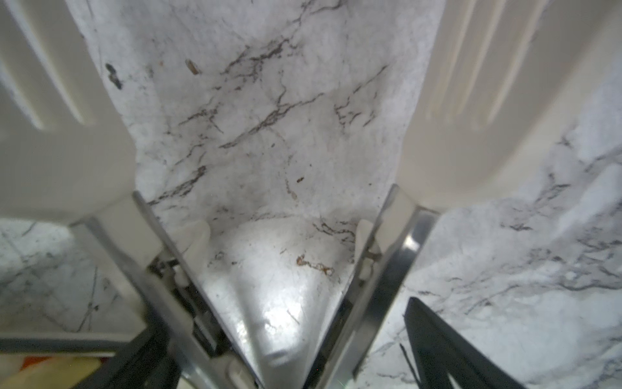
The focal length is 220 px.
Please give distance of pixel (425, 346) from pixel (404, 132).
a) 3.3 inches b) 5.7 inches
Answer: a) 3.3 inches
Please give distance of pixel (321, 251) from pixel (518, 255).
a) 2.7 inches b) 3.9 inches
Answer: b) 3.9 inches
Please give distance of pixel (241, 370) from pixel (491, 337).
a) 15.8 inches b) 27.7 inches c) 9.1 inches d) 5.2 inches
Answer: d) 5.2 inches
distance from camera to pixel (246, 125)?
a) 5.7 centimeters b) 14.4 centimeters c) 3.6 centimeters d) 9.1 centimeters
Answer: d) 9.1 centimeters
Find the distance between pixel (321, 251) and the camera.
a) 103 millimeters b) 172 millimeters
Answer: a) 103 millimeters
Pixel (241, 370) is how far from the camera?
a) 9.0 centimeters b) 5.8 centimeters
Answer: a) 9.0 centimeters
